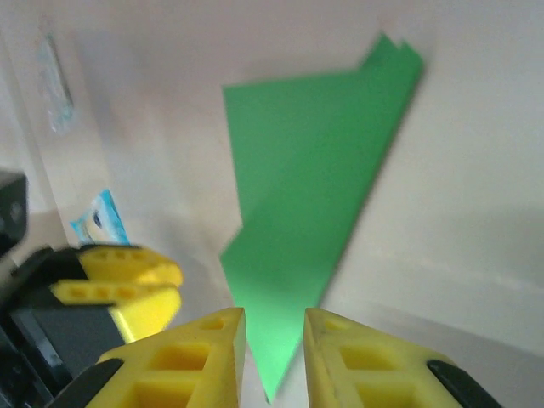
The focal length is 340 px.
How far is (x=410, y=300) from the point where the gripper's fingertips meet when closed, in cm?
6.1

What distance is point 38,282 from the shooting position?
190 mm

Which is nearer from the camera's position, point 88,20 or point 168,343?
point 168,343

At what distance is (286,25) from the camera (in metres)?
0.133

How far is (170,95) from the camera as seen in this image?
0.704ft

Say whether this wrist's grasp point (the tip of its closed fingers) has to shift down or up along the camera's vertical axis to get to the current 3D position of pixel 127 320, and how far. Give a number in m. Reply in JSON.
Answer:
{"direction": "down", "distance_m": 0.025}

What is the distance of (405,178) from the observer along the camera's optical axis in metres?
0.115

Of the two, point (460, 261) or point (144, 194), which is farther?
point (144, 194)

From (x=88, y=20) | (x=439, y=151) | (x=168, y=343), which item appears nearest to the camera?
(x=168, y=343)

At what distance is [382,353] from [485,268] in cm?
5.6

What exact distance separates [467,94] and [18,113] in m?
0.764

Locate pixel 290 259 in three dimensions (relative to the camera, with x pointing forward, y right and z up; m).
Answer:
(0.157, 0.009, -0.026)

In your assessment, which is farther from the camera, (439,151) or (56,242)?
(56,242)

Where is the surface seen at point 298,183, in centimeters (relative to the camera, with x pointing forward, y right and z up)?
(14.8, 1.3, 0.9)

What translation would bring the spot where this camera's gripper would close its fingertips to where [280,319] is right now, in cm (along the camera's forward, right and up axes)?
(7.7, 0.4, -2.5)

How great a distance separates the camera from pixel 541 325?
0.096 metres

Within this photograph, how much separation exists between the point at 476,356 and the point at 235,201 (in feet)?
0.435

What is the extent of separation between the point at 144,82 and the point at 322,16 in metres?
0.160

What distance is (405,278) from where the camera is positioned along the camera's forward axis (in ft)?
0.410

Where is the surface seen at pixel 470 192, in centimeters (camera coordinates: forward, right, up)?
(10.1, 6.1, 0.3)

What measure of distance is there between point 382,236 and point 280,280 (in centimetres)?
5.7

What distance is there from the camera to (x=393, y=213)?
121 millimetres

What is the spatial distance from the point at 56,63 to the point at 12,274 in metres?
0.282

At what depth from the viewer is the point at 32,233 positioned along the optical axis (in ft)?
2.143

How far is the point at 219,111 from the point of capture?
0.595 feet

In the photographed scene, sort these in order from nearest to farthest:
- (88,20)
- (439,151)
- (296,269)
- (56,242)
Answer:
(439,151), (296,269), (88,20), (56,242)

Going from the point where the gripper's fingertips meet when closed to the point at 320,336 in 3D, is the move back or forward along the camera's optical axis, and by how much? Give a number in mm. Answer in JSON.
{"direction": "back", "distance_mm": 20}
